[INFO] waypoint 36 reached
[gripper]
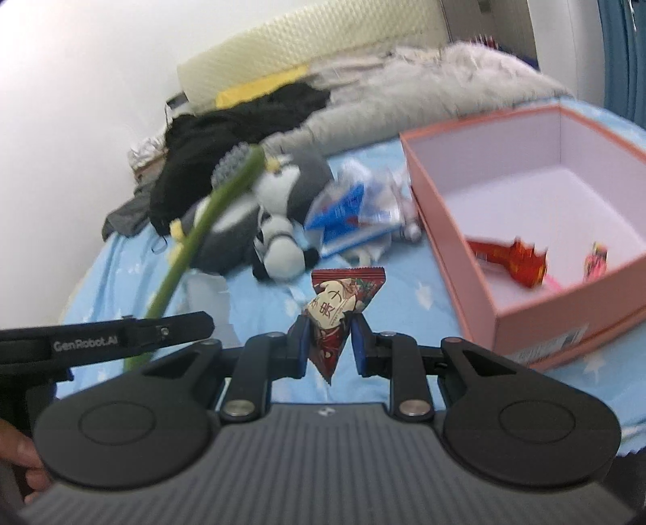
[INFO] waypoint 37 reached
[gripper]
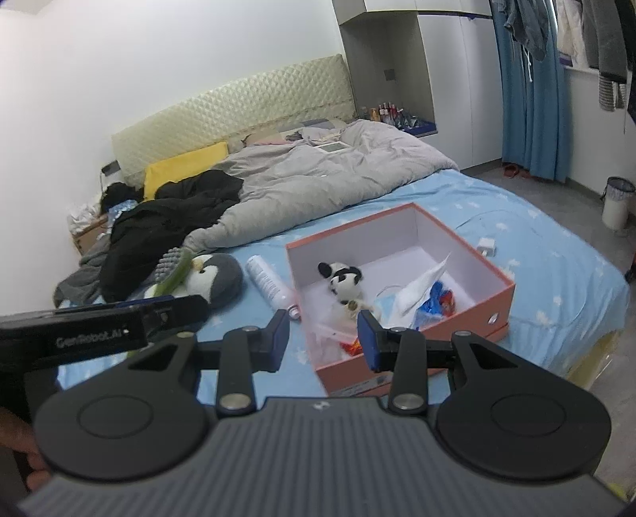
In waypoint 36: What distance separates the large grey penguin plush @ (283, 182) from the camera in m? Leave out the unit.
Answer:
0.481
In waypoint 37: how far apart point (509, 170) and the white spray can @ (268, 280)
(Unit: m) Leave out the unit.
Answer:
2.342
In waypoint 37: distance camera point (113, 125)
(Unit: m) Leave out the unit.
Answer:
1.701
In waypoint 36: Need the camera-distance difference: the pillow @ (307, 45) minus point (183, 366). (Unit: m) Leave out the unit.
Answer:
1.504
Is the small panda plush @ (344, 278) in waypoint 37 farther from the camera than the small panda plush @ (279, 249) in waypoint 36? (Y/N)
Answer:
Y
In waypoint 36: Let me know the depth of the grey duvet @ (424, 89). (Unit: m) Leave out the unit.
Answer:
0.639
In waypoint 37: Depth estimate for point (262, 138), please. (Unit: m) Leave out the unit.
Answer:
1.888
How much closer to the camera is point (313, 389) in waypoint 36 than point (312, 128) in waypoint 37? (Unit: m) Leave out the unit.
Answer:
1.250
